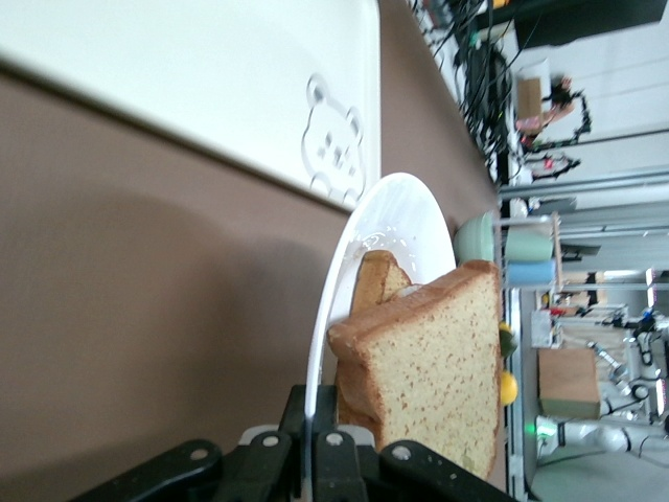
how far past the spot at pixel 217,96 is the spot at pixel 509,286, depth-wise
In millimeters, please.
807
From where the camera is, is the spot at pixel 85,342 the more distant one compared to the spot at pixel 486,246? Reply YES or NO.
NO
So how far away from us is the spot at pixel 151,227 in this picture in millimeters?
204
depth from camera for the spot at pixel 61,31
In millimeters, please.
170
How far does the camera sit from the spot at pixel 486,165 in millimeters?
1136
